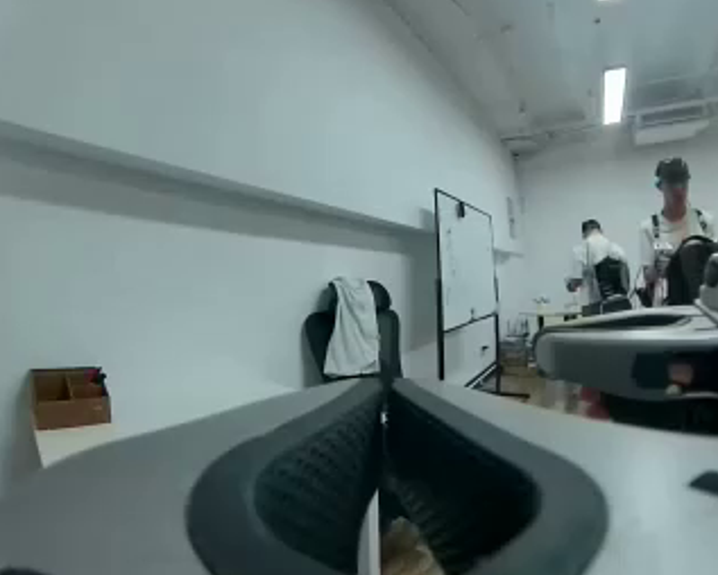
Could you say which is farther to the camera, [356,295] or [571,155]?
[571,155]

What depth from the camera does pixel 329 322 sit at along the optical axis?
1.635 m

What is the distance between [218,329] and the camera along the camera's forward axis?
1.258m

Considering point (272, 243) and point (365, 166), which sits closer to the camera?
point (272, 243)

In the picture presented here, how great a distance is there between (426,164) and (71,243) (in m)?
2.177

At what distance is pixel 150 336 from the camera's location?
105.5 centimetres

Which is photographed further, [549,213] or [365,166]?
[549,213]

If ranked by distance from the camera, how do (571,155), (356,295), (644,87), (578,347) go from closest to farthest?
(578,347) < (356,295) < (644,87) < (571,155)

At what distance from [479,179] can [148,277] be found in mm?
3245

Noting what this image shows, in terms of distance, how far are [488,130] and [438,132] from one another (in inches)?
74.00

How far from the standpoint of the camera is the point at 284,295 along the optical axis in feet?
4.964

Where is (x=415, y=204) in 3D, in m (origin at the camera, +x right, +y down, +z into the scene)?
(0.374, -0.538, 2.179)

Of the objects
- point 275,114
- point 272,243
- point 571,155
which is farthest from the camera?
point 571,155

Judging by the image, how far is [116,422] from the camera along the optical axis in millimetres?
835

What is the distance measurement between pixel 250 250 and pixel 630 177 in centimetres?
535.9

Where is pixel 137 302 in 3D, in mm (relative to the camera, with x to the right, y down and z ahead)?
(-705, 73, 1013)

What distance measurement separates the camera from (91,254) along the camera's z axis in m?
0.891

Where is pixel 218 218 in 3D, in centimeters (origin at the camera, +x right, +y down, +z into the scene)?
(-53.8, -24.7, 123.9)

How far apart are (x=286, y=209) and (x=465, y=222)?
1528 millimetres

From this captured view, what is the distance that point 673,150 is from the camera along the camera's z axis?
140.14 inches

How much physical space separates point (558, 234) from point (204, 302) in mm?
5150

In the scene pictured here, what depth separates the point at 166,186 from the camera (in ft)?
3.494

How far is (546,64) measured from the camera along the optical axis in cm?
276.4
